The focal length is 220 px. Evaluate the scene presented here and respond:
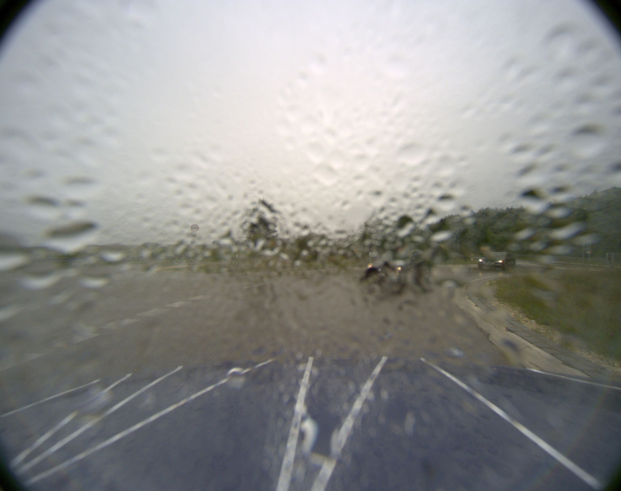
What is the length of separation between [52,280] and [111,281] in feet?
11.5

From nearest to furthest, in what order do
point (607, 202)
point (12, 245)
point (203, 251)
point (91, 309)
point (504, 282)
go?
point (91, 309) → point (504, 282) → point (12, 245) → point (203, 251) → point (607, 202)

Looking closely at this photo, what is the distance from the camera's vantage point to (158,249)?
27.5m

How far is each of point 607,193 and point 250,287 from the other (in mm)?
56043

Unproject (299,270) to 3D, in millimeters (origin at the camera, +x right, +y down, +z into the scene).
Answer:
(-797, 1436, 14054)

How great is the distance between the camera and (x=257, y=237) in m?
20.2

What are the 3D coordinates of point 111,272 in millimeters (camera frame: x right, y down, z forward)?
(-13693, 1702, 14892)

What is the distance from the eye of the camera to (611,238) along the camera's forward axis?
112ft

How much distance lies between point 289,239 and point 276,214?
5004mm

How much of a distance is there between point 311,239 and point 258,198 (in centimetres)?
747

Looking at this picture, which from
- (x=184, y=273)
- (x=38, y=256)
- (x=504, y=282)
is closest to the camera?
(x=504, y=282)

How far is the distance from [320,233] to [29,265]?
78.7 ft

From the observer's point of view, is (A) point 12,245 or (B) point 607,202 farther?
(B) point 607,202

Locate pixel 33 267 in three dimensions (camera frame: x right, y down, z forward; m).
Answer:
(-20.89, 1.50, 16.35)

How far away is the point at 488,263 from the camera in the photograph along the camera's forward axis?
1765 centimetres

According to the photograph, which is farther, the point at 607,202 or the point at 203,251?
the point at 607,202

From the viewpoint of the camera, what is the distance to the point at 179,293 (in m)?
7.97

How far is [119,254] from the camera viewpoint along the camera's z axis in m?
23.8

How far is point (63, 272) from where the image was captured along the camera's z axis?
15.0 meters

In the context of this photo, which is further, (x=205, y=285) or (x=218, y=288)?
(x=205, y=285)

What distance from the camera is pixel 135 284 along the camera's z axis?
10.2 meters

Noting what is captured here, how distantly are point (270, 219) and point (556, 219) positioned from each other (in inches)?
2238

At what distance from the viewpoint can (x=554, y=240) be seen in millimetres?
42252
